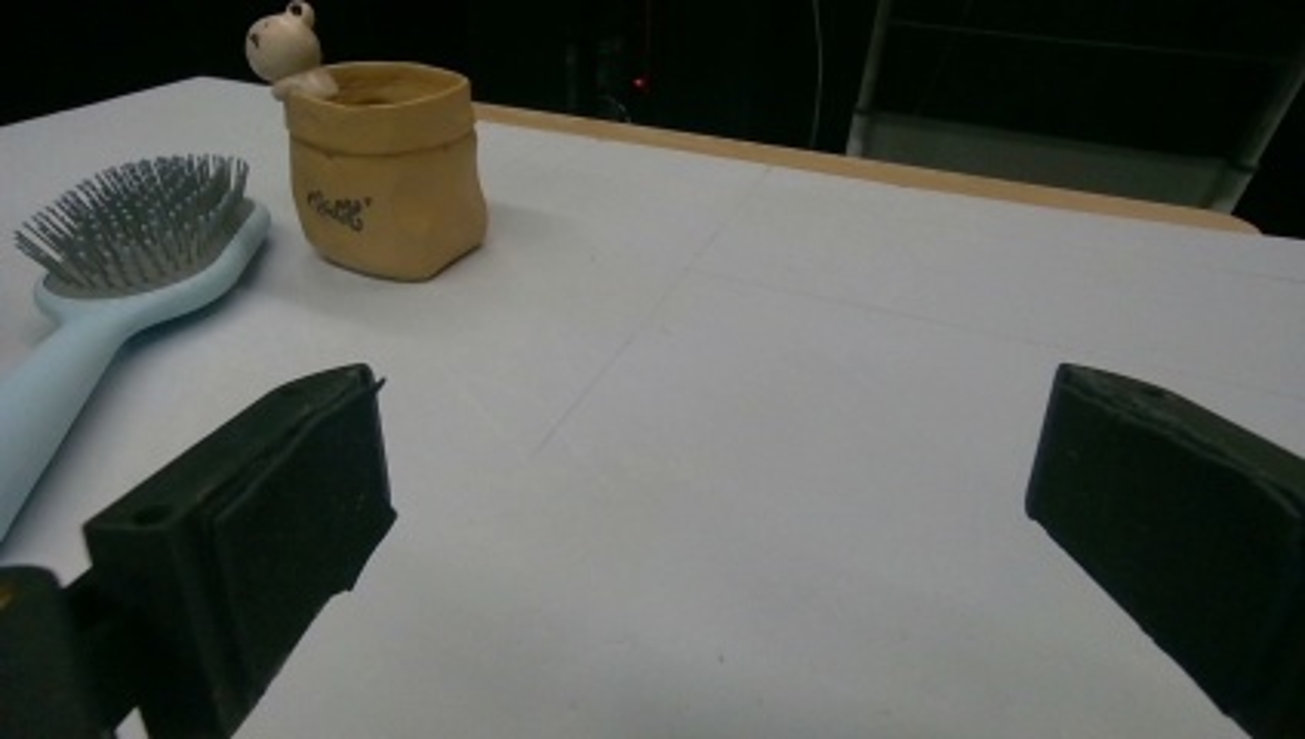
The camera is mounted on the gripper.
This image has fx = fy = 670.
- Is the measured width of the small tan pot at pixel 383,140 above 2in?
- yes
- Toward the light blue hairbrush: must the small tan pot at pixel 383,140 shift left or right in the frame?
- left
